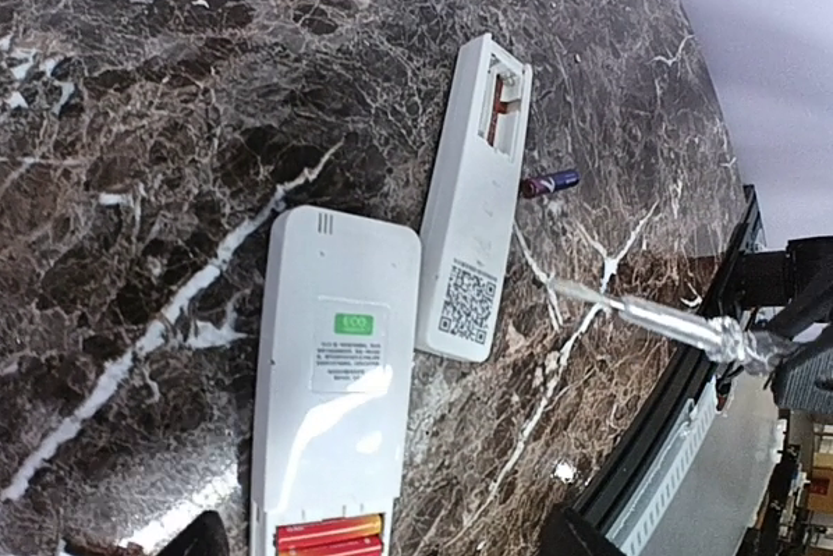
Putting the purple battery at (549,183) and the red battery at (357,551) in a lunchbox without changing their sideways order in the image, on which side does the purple battery at (549,183) end up: left or right?
Answer: right
With pixel rows counted downward from the top edge, which has the larger row number, the purple battery at (549,183) or the red battery at (357,551)?
Answer: the red battery
Scanning the image like a line of English text, which would you come to first, the purple battery at (549,183) or the red battery at (357,551)?
Answer: the red battery
